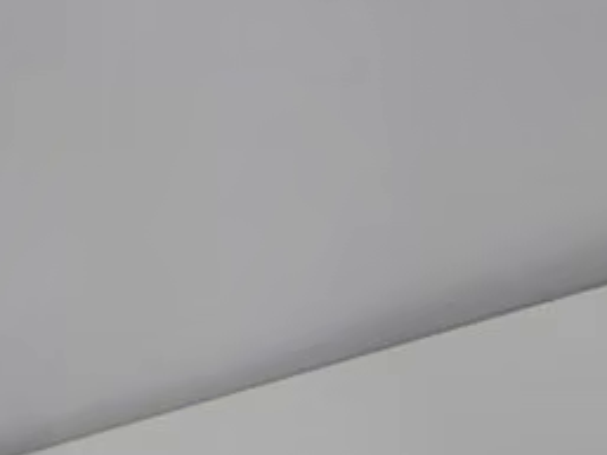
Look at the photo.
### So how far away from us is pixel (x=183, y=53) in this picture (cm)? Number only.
31.5

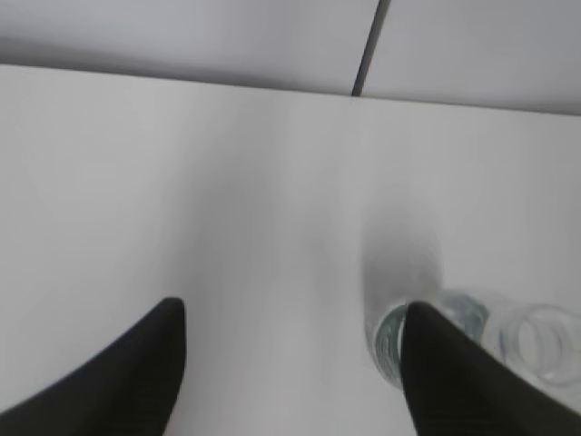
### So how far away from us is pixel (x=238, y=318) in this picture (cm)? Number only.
32.8

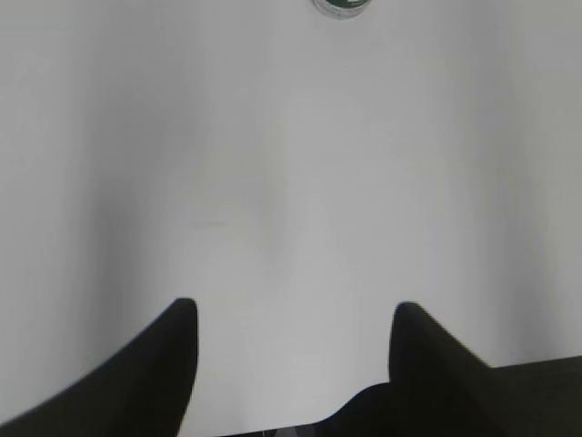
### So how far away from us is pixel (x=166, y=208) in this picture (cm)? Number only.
38.8

